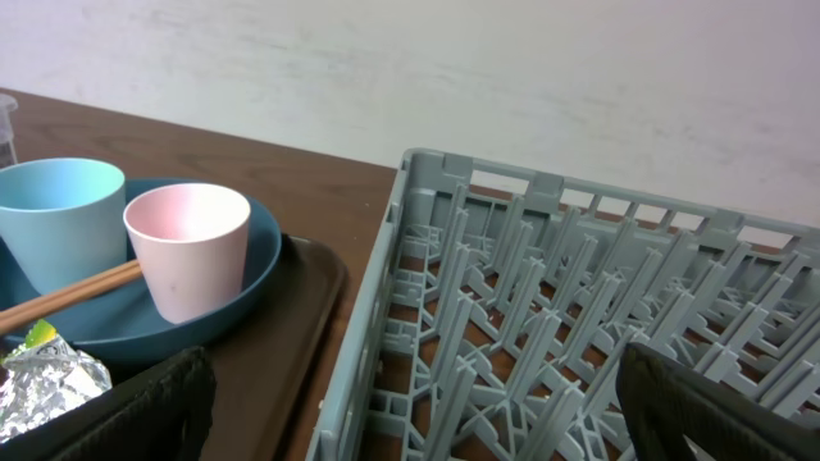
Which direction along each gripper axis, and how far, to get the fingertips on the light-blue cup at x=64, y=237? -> left 21.4 centimetres, then down 4.1 centimetres, then forward 15.8 centimetres
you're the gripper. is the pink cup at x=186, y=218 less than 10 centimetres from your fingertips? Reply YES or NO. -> NO
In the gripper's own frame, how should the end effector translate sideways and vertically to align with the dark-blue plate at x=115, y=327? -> left 20.1 centimetres, then down 10.8 centimetres
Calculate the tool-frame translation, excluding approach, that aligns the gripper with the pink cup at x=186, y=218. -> left 16.2 centimetres, then down 4.7 centimetres
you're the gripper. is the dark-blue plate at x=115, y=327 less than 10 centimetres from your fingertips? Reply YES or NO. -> NO
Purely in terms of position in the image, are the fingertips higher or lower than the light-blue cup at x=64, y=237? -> lower
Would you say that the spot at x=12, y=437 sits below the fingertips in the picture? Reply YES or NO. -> YES
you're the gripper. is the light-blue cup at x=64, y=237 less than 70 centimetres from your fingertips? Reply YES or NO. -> YES
